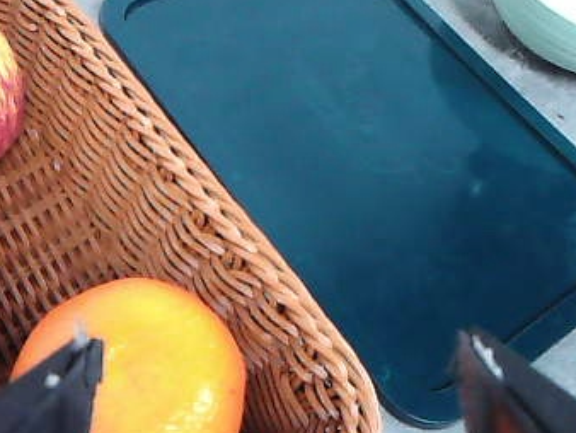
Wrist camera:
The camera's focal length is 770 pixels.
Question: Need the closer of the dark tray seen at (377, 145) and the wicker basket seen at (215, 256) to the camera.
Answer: The wicker basket is in front.

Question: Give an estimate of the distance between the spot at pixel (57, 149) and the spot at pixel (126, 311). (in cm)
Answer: ~11.8 cm

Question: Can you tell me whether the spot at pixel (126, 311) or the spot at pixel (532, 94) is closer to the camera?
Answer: The spot at pixel (126, 311), it seems.

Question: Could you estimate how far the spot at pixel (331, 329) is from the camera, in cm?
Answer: It's about 26.5 cm away.

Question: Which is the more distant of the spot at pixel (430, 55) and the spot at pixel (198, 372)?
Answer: I'd go with the spot at pixel (430, 55).

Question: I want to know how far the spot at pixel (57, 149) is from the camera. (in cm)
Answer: About 34.0 cm from the camera.

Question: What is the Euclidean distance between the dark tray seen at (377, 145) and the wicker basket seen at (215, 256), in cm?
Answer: roughly 13.0 cm

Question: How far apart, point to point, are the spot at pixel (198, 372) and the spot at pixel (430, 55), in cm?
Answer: 24.3 cm

